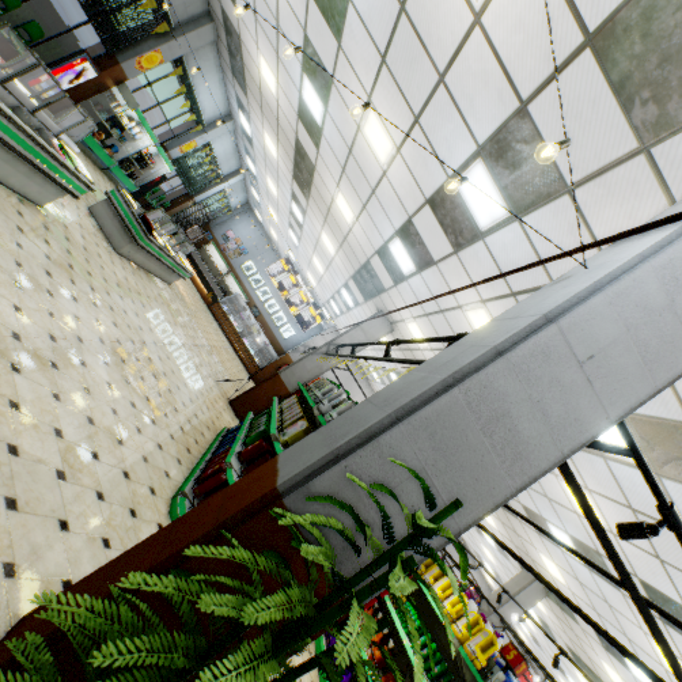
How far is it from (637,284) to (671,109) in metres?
1.65

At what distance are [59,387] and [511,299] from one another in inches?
214

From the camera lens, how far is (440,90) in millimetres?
5008

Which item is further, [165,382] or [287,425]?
[165,382]

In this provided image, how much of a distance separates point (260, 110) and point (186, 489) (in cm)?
1138

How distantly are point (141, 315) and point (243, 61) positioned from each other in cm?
760

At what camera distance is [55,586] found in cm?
268

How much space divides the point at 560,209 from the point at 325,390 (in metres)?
3.97

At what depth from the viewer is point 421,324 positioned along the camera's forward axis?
10.0m

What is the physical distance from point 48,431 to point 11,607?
1510 millimetres

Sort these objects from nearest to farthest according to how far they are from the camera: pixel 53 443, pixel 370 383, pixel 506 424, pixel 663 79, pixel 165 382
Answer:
pixel 506 424 < pixel 663 79 < pixel 53 443 < pixel 165 382 < pixel 370 383

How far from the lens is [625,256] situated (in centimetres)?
237

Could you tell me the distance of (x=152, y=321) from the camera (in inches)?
358

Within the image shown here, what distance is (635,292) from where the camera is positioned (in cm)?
220

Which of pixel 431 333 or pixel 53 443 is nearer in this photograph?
pixel 53 443

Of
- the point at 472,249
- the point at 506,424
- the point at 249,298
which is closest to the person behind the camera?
the point at 506,424

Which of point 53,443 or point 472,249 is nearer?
point 53,443

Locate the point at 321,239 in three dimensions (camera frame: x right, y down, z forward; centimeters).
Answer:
(-63, -338, 1465)

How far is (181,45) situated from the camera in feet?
39.9

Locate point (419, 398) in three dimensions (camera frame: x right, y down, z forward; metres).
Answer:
(0.38, 0.28, 2.08)

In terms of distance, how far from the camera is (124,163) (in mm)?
15016

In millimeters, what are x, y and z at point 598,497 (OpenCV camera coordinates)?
(4137, 2520, 6830)

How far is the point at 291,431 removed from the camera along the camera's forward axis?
17.6 feet
